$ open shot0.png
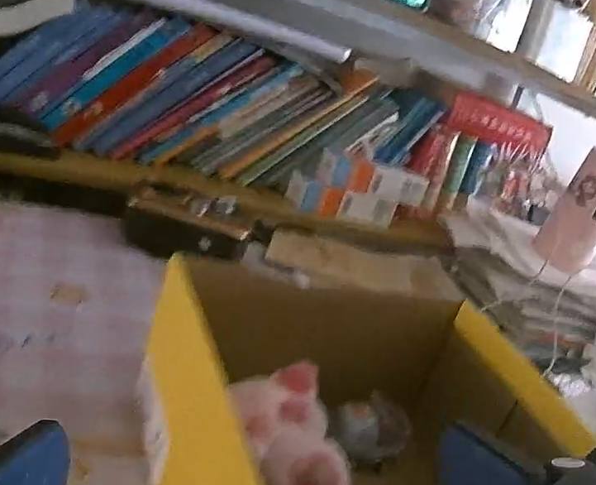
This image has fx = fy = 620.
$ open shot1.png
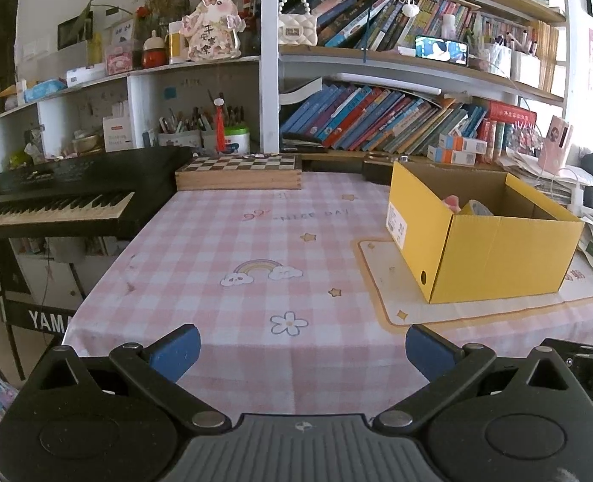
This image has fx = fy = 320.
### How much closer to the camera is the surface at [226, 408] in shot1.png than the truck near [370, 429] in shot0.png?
6.7 cm

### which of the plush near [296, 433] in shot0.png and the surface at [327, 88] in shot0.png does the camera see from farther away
The surface at [327, 88] in shot0.png

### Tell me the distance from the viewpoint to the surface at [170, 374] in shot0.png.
33.8 cm

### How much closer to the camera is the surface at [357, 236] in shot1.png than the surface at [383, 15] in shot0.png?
23.5 cm

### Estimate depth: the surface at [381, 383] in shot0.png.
47.2 cm

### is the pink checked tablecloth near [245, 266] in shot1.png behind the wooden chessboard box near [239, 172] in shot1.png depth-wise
No

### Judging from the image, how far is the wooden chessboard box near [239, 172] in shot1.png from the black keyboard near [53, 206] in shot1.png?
47.5 cm

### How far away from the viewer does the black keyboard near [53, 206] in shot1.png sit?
60.9 cm

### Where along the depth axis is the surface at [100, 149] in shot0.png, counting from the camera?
73.2 cm

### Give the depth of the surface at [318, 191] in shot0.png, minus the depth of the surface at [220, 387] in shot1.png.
47.5 cm

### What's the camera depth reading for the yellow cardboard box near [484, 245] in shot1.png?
31.3 cm

